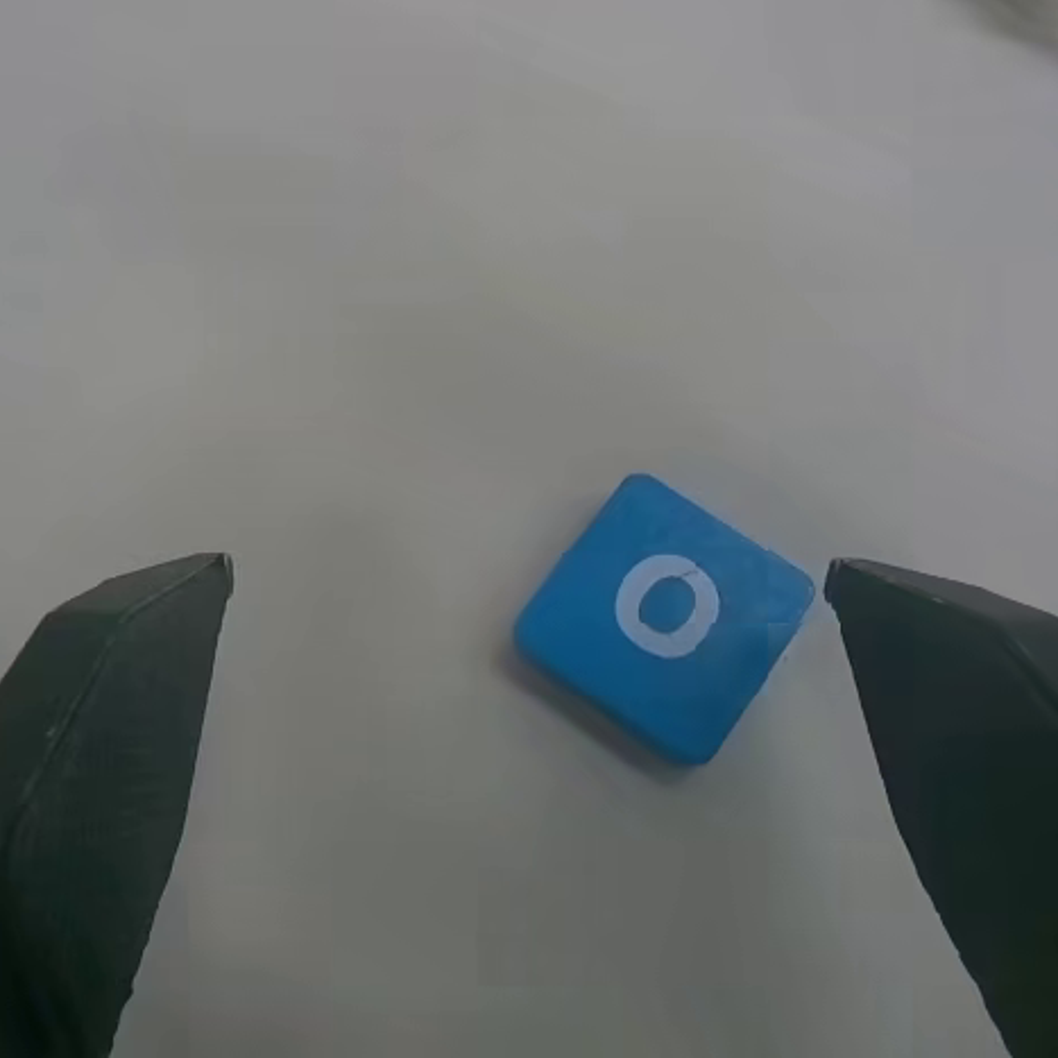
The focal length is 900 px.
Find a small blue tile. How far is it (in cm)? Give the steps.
Pixel: (667, 615)
Opposite edges: (567, 550), (761, 683)
Apparent size = √((761 - 567)² + (683 - 550)²) = 235 px
True size ≈ 3.0 cm
Distance = focal length × true size / apparent size = 900 × 3.0 / 235 = 11.5 cm
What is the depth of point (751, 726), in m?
0.111
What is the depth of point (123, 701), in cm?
7.2
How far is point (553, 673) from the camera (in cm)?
11.4
